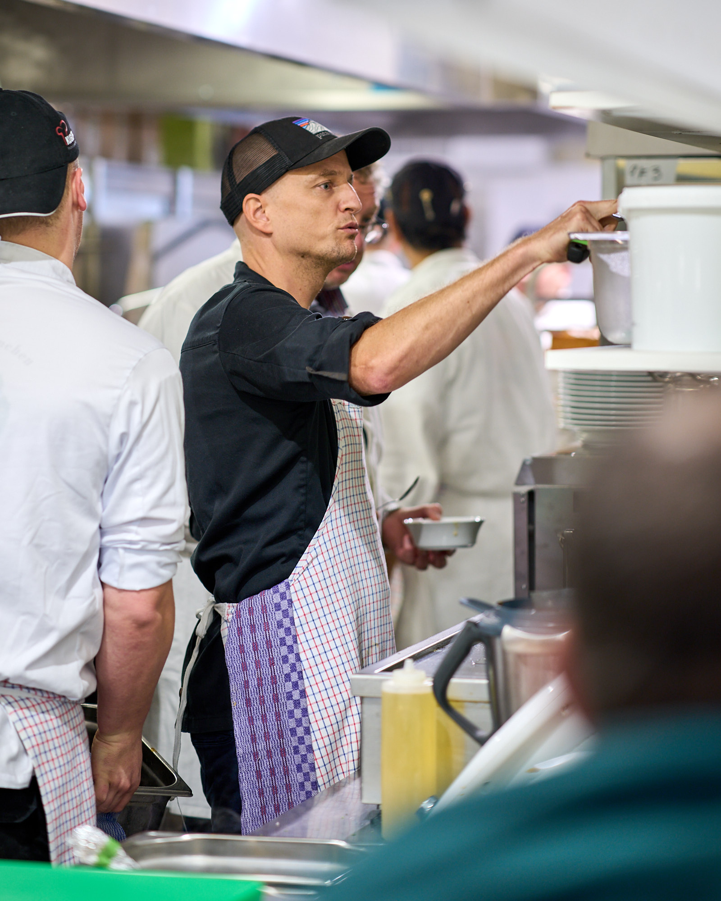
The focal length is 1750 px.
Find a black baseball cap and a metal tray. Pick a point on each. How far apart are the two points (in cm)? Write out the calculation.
Black baseball cap: at (288, 156), depth: about 304.4 cm
Metal tray: at (247, 856), depth: about 226.4 cm
Gap across the image: about 103.5 cm
Depth gap = 304.4 - 226.4 = 78.0 cm
Total distance = sqrt(gap across the image^2 + depth gap^2) = sqrt(103.5^2 + 78.0^2) = 129.6 cm
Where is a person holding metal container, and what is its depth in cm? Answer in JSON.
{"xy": [303, 457], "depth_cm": 291.4}
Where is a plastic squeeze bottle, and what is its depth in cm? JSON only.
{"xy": [405, 748], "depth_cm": 232.7}
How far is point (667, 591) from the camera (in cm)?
160.0
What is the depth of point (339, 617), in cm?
287.1
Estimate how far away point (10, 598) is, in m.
2.558
